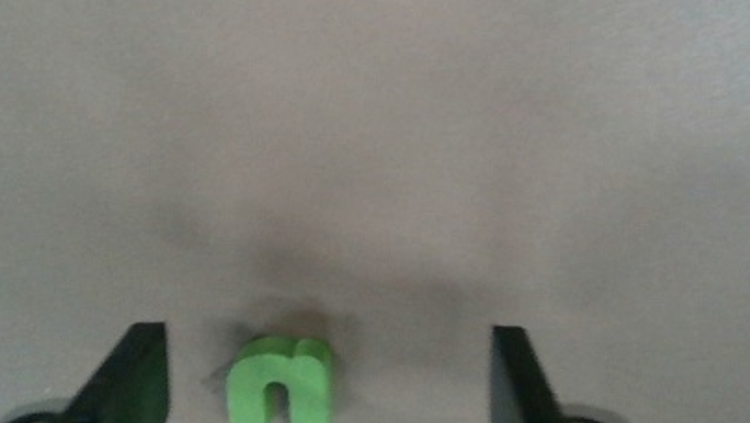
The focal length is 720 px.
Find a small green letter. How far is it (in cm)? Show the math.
Location: (298, 366)
Edge pixels: (227, 393), (332, 393)
Size in the image = 332 − 227 = 105 px
Physical size ≈ 2.4 cm
Depth = focal length × physical size ÷ size in the image = 720 × 2.4 ÷ 105 = 16.5 cm
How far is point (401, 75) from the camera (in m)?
0.155
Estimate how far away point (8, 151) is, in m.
0.165
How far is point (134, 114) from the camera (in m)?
0.161
